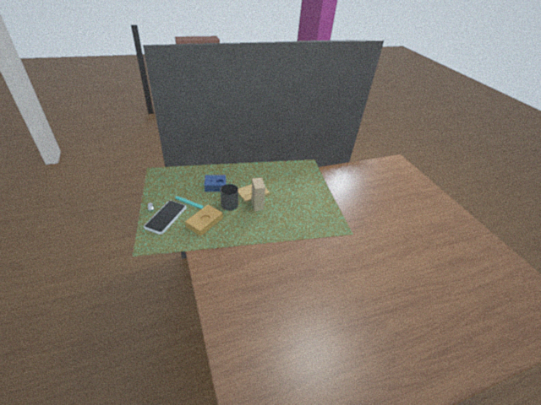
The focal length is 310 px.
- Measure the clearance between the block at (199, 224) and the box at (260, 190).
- Roughly 11 cm
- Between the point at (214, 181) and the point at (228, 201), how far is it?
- Roughly 13 cm
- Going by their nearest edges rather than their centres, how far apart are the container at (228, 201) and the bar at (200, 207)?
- Roughly 6 cm
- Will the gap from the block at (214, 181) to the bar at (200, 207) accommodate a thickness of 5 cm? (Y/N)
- Y
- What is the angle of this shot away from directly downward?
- Roughly 49 degrees
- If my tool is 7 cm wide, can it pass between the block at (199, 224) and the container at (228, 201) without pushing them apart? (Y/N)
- N
